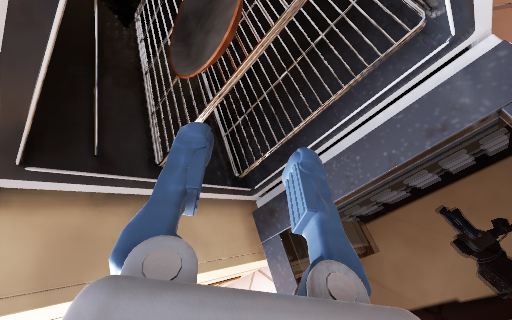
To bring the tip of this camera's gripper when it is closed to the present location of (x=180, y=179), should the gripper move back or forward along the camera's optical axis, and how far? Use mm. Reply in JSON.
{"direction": "back", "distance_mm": 38}

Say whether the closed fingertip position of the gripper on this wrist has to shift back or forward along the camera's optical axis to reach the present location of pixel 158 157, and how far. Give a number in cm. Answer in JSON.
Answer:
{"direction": "forward", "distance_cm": 29.8}

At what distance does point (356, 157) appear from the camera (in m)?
0.43

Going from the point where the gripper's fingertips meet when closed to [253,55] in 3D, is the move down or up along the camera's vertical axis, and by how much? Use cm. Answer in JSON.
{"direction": "up", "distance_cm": 11.9}

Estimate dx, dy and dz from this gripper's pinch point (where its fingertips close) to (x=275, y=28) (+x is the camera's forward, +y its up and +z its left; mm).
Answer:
(138, 140, -24)

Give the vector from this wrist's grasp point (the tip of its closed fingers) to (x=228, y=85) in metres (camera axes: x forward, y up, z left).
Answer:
(0.183, 0.092, 0.032)

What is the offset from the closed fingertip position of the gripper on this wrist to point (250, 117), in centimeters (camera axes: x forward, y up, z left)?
(50.1, 10.8, 1.1)

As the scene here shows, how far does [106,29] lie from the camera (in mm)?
550

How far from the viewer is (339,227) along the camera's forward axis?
0.09 meters

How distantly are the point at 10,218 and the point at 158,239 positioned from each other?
408 mm

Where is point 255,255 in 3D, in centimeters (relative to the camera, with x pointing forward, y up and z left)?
(58.9, -23.4, 0.1)

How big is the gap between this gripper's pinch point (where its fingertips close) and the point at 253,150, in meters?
0.48

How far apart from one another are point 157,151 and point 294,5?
1.032ft

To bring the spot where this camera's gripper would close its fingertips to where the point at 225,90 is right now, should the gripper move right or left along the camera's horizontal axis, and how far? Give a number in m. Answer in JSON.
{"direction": "left", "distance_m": 0.037}

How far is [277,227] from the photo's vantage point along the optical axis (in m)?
0.52

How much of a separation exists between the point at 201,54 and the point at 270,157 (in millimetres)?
278

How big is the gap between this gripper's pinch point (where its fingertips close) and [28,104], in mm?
243

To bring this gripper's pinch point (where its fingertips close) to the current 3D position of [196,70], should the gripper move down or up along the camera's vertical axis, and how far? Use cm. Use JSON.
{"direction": "up", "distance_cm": 11.5}

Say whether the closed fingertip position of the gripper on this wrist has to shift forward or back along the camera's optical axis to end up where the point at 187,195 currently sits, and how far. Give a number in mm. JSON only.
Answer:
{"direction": "back", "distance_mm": 37}

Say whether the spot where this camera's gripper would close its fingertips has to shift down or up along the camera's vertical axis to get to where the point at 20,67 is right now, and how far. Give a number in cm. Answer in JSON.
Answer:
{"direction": "up", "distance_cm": 7.4}
